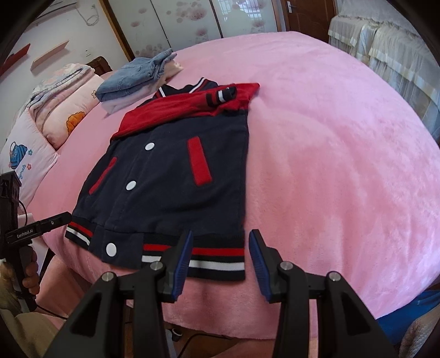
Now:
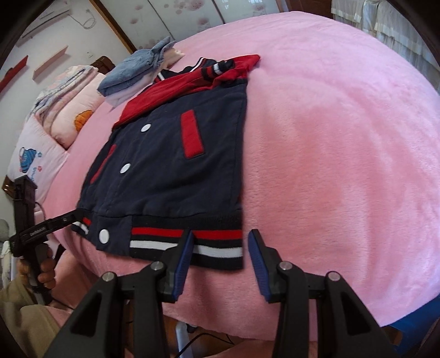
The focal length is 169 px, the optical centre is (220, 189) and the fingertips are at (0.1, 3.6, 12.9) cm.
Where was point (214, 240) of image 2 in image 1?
[221, 256]
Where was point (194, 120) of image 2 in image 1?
[201, 148]
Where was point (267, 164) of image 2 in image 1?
[265, 195]
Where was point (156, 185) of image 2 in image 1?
[168, 207]
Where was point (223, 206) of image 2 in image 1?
[230, 229]
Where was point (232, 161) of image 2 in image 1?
[237, 192]
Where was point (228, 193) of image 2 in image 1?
[235, 219]
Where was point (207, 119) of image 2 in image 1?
[213, 150]
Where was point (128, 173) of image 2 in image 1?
[135, 191]
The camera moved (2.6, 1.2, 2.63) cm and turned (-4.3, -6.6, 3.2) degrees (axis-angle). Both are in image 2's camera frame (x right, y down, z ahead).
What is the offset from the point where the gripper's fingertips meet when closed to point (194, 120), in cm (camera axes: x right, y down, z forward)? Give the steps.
Match in image 1: (201, 148)
Lens distortion: small
With the camera's turn undone = (201, 148) rotated by (4.3, 6.6, -3.2) degrees = (218, 135)
Shift in x = 218 - 194 = 24 px
Pixels from centre = 218 - 220 = -2 px
Depth = (focal length * move right - pixels from centre * move ahead) / shift = (169 * 2.6 - (-2) * 2.63) / 24 = (439.4 - (-5.26)) / 24 = 444.66 / 24 = 18.5 cm
Right of the camera ≈ -3.1 cm
Down from the camera ≈ -8.2 cm
From the fingertips = (right, down, depth) - fingertips = (-3.1, -8.2, 18.5) - (0.1, 3.6, 12.9) = (-3.2, -11.8, 5.6) cm
Between the fingers? no
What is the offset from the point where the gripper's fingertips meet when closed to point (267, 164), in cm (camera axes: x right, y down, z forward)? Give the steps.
Match in image 1: (265, 195)
Lens distortion: small
With the camera's turn undone = (265, 195) rotated by (4.3, 6.6, -3.2) degrees = (287, 179)
Shift in x = 287 - 267 = 20 px
Pixels from centre = 287 - 220 = 67 px
Depth = (focal length * move right - pixels from centre * move ahead) / shift = (169 * 2.6 - 67 * 2.63) / 20 = (439.4 - 176.21) / 20 = 263.19 / 20 = 13.2 cm
Right of the camera ≈ 3.8 cm
Down from the camera ≈ -2.1 cm
From the fingertips = (right, down, depth) - fingertips = (3.8, -2.1, 13.2) - (0.1, 3.6, 12.9) = (3.7, -5.7, 0.3) cm
Between the fingers? no
